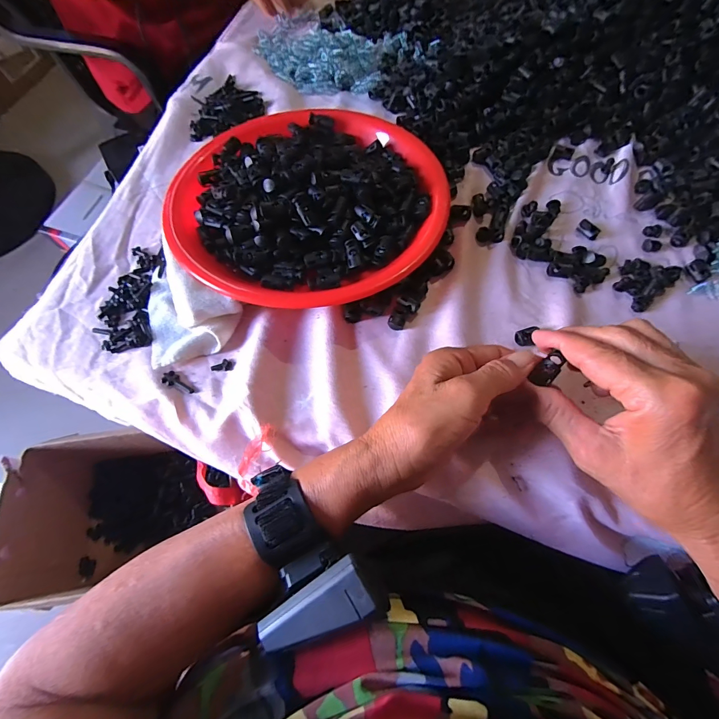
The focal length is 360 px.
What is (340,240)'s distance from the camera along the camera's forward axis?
0.324 m

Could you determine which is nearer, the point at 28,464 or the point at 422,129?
the point at 422,129

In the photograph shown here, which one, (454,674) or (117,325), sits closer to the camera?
(454,674)

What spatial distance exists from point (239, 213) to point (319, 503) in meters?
0.259

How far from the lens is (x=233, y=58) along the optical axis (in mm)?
452

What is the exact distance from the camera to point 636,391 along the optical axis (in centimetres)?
19.3

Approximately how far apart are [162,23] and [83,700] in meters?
0.777

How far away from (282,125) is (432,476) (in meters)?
0.380

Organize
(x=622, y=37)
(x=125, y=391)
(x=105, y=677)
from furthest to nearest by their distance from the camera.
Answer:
(x=622, y=37)
(x=125, y=391)
(x=105, y=677)

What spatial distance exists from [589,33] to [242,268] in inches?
17.45

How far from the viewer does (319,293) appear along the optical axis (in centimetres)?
31.2

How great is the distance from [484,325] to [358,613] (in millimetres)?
237

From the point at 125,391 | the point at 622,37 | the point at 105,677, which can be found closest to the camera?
the point at 105,677

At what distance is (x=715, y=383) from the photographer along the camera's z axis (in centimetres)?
18.7

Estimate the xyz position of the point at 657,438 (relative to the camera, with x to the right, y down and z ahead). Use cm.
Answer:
(15.7, 4.2, 19.1)

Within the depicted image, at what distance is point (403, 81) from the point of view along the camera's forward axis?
0.418 m

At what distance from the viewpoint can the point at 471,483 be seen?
0.266m

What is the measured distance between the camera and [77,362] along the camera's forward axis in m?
0.310

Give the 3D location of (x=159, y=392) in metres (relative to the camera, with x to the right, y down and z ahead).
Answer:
(-0.163, 0.027, 0.295)

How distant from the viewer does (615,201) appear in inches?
14.32

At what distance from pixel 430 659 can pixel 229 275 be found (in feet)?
0.991

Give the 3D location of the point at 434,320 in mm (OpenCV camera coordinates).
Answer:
(66, -35, 321)
